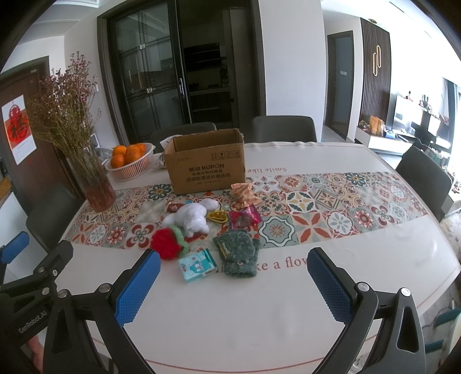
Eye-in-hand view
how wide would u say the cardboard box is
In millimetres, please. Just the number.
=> 229
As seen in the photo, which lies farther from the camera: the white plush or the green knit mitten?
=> white plush
